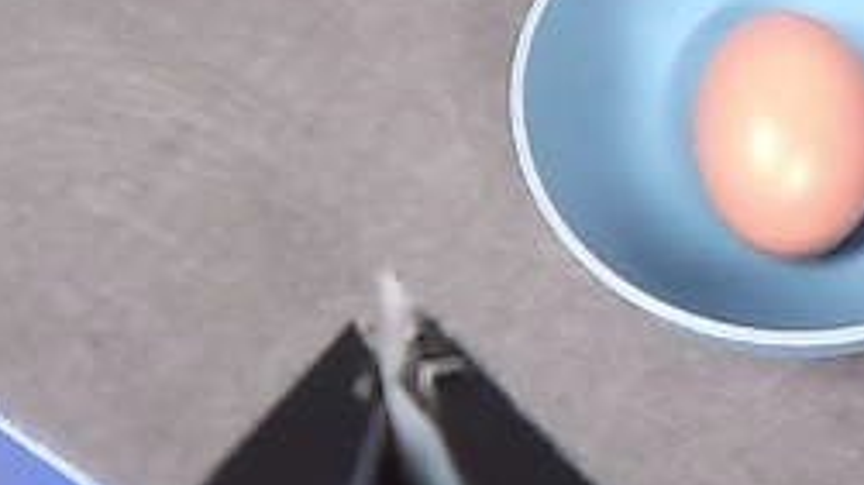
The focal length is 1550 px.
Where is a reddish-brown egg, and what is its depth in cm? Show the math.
Position in the image: (789, 132)
Edge pixels: (789, 12), (789, 256)
Size in the image = 256 - 12 = 244 px
Real size: about 5.7 cm
Distance = focal length * real size / size in the image = 1550 * 5.7 / 244 = 36.2 cm
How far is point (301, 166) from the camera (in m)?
0.420
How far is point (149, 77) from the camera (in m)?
0.445
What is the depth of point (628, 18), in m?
0.379
